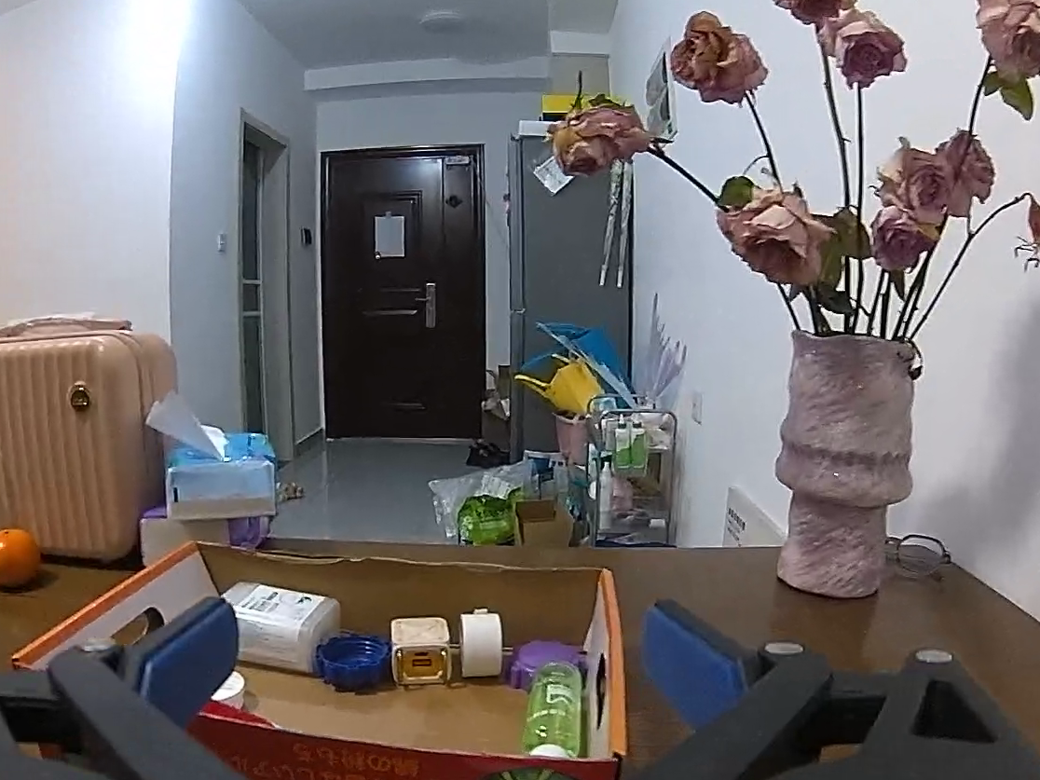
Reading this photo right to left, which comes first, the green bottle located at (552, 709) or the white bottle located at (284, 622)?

the green bottle

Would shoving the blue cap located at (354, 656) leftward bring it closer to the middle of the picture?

no

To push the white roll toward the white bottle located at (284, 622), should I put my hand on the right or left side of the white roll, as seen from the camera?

right

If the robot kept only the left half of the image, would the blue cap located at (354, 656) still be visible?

yes

